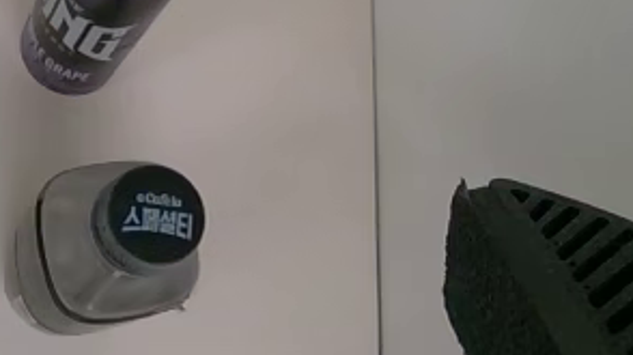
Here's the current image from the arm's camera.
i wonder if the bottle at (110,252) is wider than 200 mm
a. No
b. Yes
a
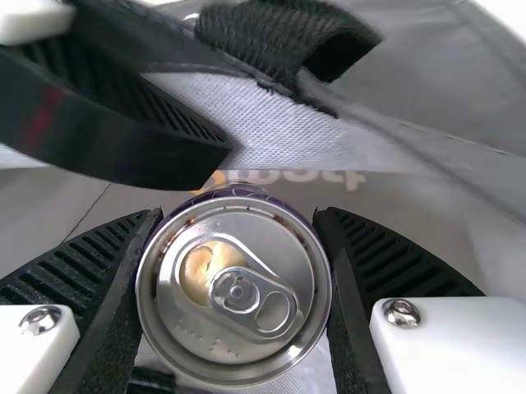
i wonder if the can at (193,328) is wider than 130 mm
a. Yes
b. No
b
